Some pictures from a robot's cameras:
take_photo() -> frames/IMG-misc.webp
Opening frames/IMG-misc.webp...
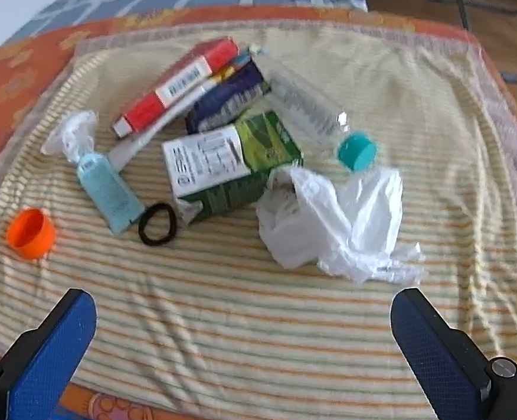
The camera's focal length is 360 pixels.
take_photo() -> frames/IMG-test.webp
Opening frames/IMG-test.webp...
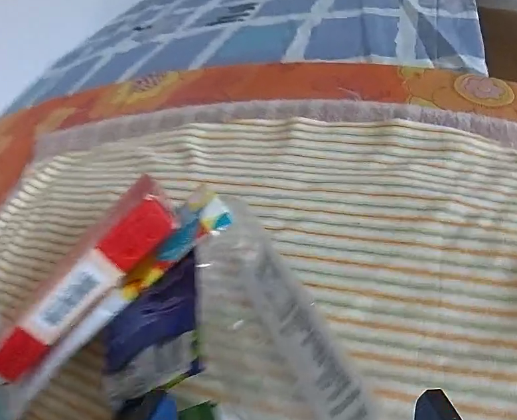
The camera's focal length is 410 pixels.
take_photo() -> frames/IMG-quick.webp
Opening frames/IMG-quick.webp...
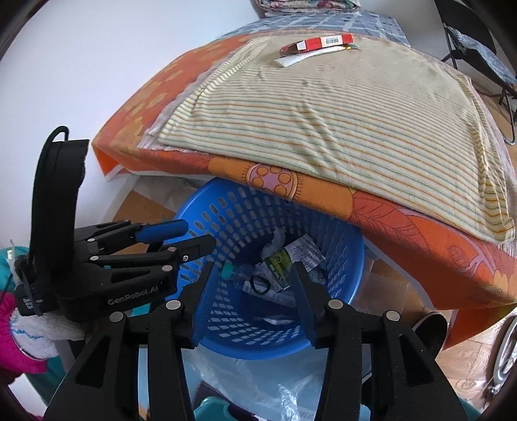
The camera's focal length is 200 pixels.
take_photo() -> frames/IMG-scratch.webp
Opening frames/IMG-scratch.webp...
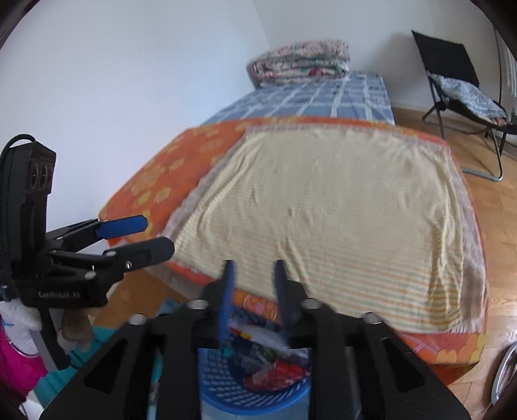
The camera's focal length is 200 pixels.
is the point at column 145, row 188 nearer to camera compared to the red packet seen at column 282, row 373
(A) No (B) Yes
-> A
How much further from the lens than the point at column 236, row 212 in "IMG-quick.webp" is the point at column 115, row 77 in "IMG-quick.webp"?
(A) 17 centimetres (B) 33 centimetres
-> A
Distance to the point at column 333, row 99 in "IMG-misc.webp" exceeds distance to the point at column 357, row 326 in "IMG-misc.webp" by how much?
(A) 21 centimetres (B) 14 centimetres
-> B
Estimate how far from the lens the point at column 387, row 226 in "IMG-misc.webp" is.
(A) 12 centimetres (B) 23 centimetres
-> B
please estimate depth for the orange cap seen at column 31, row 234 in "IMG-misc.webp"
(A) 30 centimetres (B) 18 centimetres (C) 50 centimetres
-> A
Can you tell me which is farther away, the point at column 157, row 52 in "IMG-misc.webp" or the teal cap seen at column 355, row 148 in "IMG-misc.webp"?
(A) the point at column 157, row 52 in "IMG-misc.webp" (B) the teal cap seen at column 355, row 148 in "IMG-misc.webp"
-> A
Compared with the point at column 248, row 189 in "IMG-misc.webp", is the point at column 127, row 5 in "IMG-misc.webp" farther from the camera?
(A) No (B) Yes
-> B
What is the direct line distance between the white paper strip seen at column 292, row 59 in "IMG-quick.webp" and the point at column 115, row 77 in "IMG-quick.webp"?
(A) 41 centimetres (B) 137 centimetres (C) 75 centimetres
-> C
